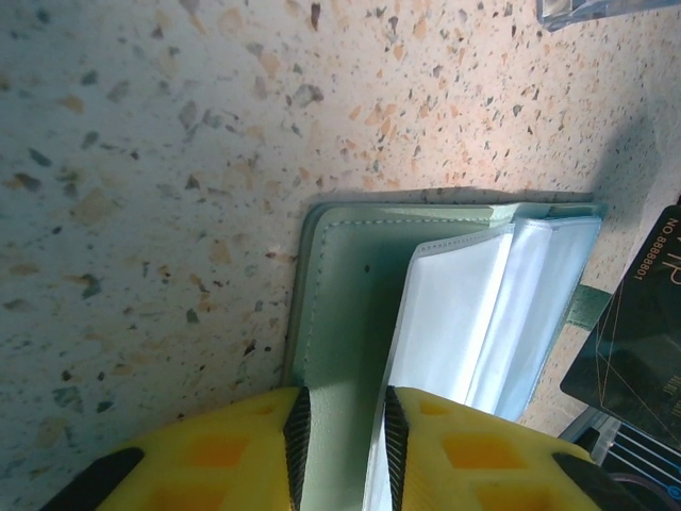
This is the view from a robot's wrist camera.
**Question:** Say the depth of pixel (402, 196).
(A) 0.054 m
(B) 0.166 m
(C) 0.290 m
(D) 0.095 m
**Answer:** (D)

**Question:** How far from the camera would you say the card holder at (341, 287) is?
(A) 0.089 m
(B) 0.157 m
**Answer:** (A)

**Question:** I need to know if the black card at (638, 330) is closer than 0.1 m to the camera.
(A) Yes
(B) No
**Answer:** (B)

